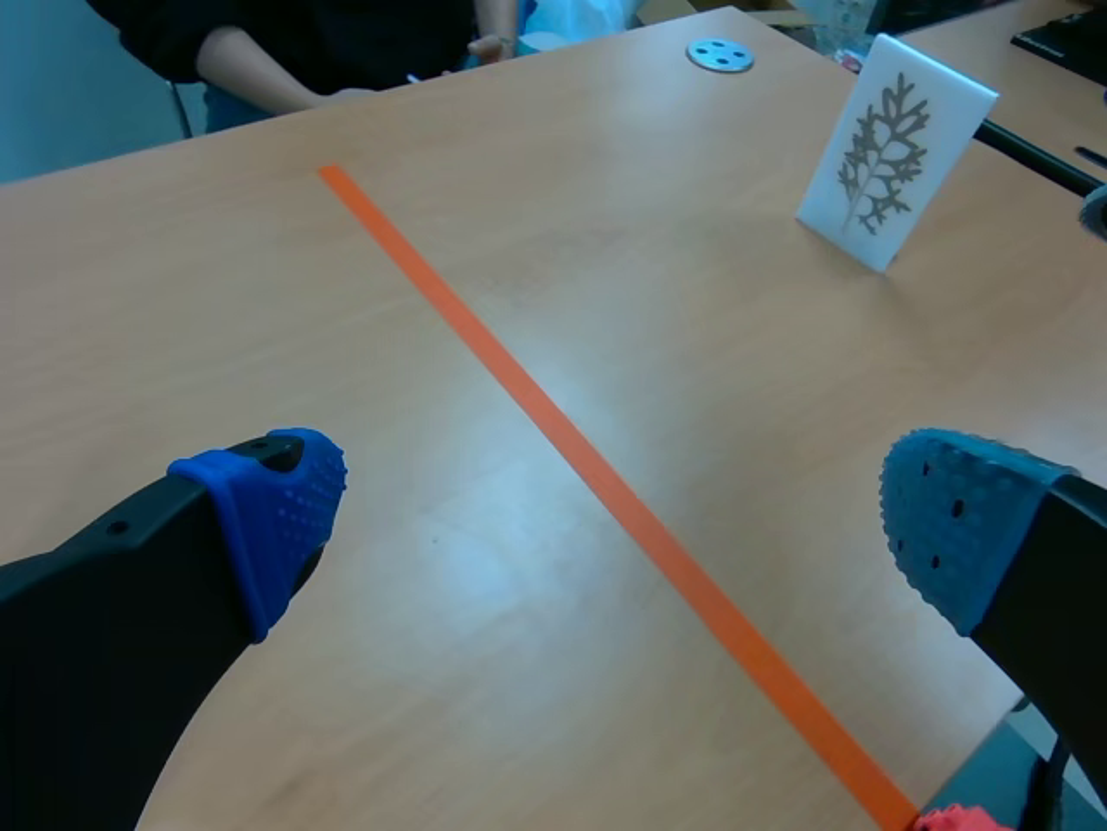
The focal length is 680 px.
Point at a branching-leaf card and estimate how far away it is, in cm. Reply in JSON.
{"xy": [891, 154], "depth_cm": 49.6}
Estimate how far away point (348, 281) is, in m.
0.491
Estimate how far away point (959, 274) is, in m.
0.558
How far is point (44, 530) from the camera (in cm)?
35.7
